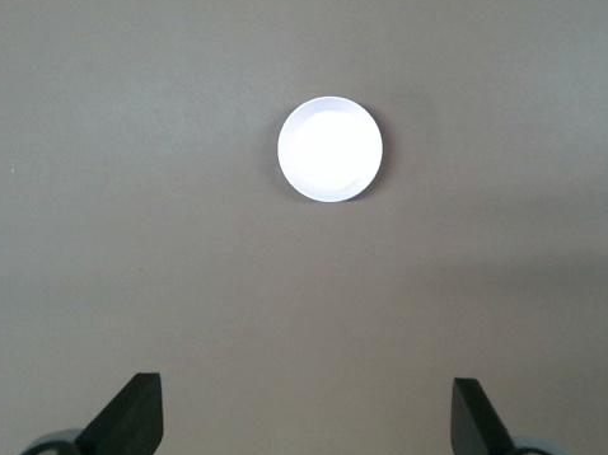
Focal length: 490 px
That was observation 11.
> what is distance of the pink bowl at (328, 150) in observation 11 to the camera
About 59.5 centimetres.
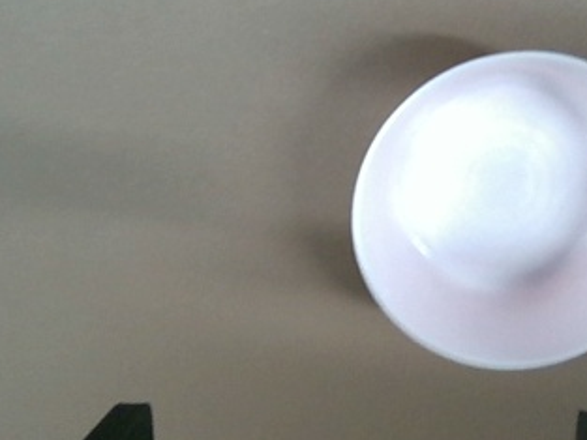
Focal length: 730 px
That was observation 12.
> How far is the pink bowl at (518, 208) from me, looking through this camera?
The camera is 28.8 centimetres from the pink bowl at (518, 208).
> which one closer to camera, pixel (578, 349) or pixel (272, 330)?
Should be pixel (578, 349).
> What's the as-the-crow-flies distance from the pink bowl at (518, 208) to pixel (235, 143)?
It's about 11.8 centimetres.
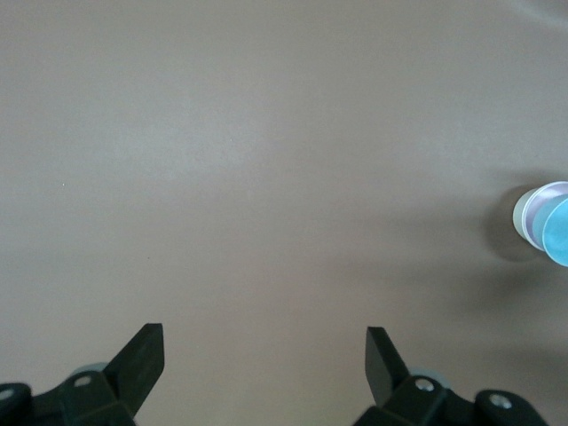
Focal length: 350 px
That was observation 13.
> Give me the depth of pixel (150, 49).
It's about 60.5 centimetres away.
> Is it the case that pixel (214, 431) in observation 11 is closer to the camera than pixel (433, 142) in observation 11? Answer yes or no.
No.
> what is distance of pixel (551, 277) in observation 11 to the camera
Estimated at 58.9 centimetres.
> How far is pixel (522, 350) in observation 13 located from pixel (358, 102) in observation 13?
Around 54.6 centimetres.
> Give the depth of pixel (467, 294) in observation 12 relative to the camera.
That's 29.6 centimetres.
